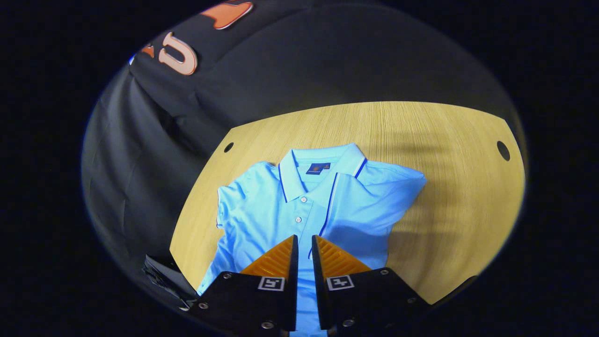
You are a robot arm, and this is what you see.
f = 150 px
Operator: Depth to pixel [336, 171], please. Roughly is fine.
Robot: Depth: 8 inches.
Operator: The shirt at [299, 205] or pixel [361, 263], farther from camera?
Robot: The shirt at [299, 205] is deeper.
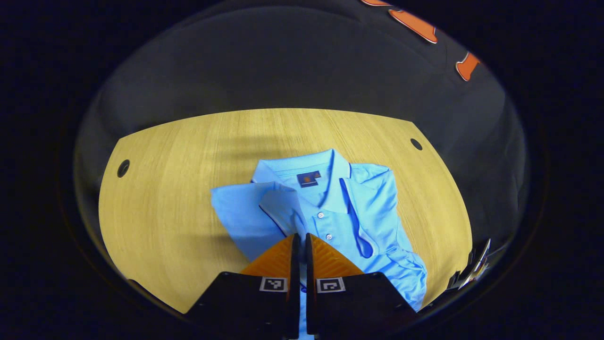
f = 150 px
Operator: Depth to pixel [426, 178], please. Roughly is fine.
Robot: Depth: 12 inches.
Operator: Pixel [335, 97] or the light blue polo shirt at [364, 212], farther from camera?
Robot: Pixel [335, 97] is deeper.
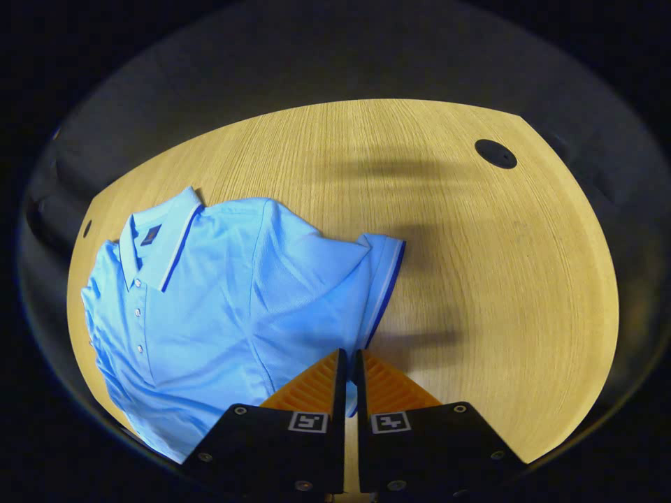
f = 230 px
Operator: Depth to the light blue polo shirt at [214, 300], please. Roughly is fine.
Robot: Depth: 6 inches.
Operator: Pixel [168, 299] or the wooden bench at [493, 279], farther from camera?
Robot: Pixel [168, 299] is deeper.
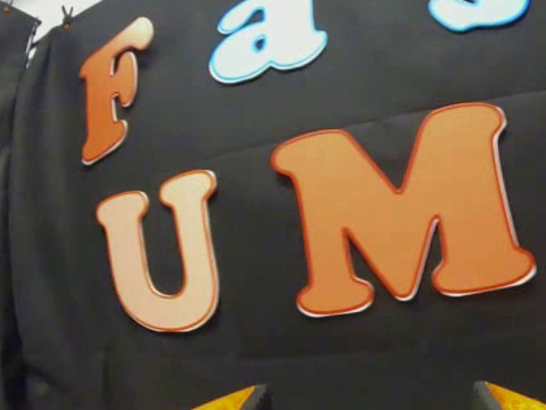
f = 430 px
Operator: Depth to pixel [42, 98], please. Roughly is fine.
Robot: Depth: 42 inches.
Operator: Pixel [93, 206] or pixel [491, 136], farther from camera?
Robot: Pixel [93, 206] is deeper.
